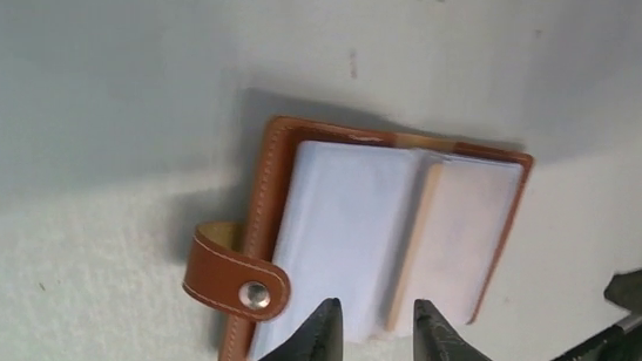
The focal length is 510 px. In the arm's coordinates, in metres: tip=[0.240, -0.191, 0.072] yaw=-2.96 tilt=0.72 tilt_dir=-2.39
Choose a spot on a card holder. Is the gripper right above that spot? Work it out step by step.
Card holder: at (384, 208)
Where the gripper would land: (291, 242)
Error right in the image ~ 0.046 m
Error up in the image ~ -0.001 m
Image right, in the arm's axes = (cos(yaw), sin(yaw)) = (cos(-2.96), sin(-2.96)) = (-0.984, -0.181)
Image up, in the arm's axes = (-sin(yaw), cos(yaw)) = (0.181, -0.984)
Move = error right * image right + error up * image up = 0.046 * (-0.984, -0.181) + (-0.001) * (0.181, -0.984) = (-0.045, -0.007) m
Goal = tip + move = (0.240, -0.191) + (-0.045, -0.007) = (0.195, -0.198) m
Length of the move = sqrt((-0.045)**2 + (-0.007)**2) = 0.046 m
Lined up (within 0.02 m)? 0.046 >= 0.02, so no
